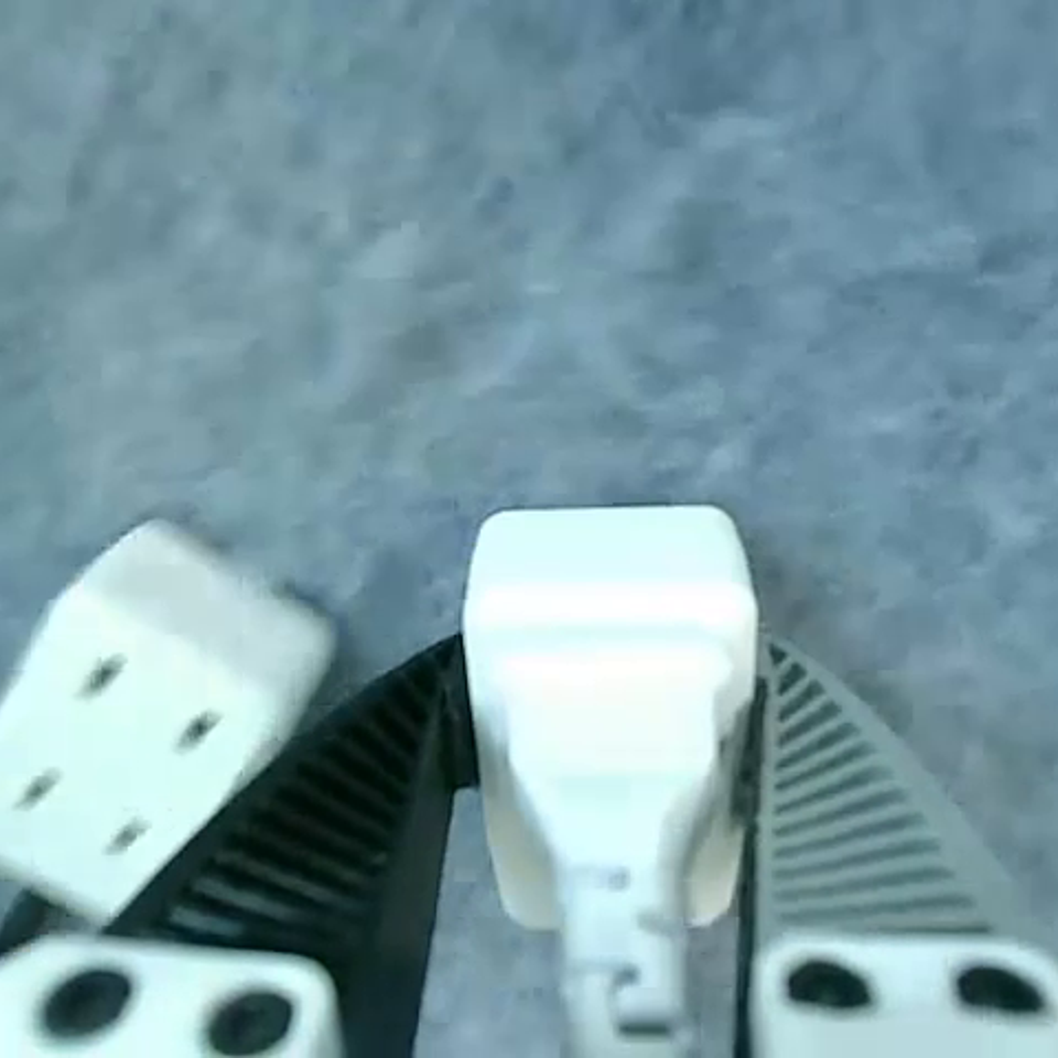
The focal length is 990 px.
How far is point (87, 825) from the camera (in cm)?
12.9
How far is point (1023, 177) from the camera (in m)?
0.108
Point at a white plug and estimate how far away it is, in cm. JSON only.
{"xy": [609, 686], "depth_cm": 10.7}
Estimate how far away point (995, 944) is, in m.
0.079
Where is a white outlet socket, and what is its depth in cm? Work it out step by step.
Pixel: (131, 715)
Edges: (35, 891), (233, 568)
Size in pixels = sqrt((233 - 35)^2 + (891 - 568)^2) = 379 px
Physical size ≈ 5.1 cm
Distance = focal length * physical size / size in pixels = 990 * 5.1 / 379 = 13.3 cm
